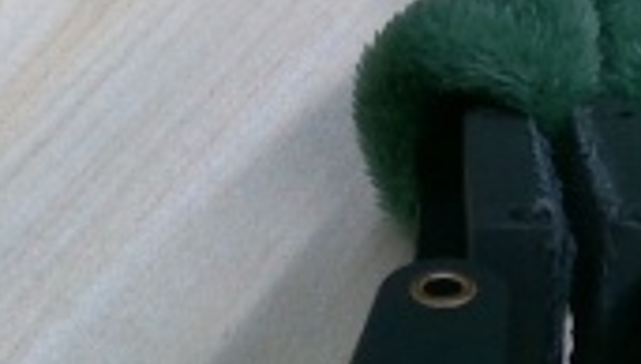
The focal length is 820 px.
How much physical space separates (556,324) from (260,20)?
8.5 cm

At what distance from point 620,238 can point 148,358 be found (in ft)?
0.245

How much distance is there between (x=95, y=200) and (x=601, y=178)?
0.082 meters

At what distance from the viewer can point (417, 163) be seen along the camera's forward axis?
3.74 inches

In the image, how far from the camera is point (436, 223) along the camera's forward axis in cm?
8.6

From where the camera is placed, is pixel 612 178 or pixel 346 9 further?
pixel 346 9

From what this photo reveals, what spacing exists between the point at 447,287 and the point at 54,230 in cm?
7.7

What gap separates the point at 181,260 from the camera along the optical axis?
127mm

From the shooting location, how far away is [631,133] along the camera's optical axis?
8.0 cm

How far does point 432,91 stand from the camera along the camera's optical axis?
0.290ft

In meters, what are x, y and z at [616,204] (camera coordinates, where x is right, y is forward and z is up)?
(0.027, 0.072, -0.002)

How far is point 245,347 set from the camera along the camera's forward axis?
0.401 ft

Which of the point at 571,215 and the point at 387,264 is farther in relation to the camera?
the point at 387,264

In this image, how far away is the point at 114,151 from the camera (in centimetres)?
13.4

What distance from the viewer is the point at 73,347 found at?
0.124 meters

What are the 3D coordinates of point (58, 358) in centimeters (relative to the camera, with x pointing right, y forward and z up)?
(-3.5, 12.3, -2.4)

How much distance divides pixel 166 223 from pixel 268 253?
0.052 feet

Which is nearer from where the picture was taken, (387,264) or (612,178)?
(612,178)

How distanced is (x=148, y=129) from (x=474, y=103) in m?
0.064

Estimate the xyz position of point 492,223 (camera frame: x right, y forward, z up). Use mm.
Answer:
(16, 73, -4)

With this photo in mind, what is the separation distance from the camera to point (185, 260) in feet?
0.417
